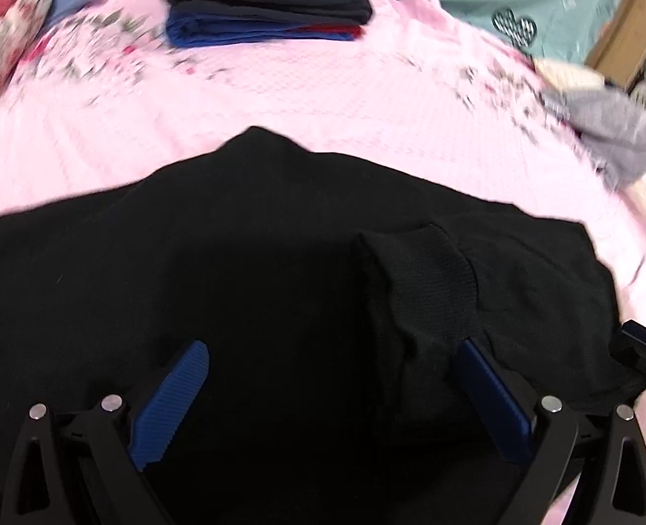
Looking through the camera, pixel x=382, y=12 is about 334 millimetres away.
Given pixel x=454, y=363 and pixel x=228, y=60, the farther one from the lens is pixel x=228, y=60.
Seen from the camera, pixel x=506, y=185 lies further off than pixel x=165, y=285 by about 115 millimetres.
